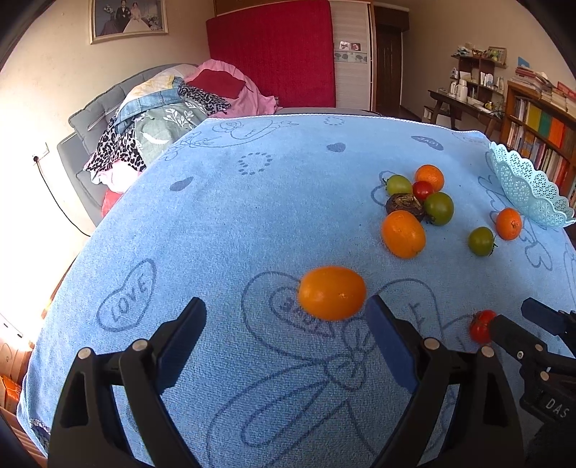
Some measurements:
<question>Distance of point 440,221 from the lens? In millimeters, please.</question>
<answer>183 mm</answer>
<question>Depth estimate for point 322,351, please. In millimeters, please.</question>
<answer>127 mm</answer>
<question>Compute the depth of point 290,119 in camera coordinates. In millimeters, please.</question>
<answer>445 mm</answer>
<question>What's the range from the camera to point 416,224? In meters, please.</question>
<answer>0.156 m</answer>
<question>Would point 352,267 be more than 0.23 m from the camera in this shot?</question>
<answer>no</answer>
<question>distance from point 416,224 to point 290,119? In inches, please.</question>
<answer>15.6 in</answer>
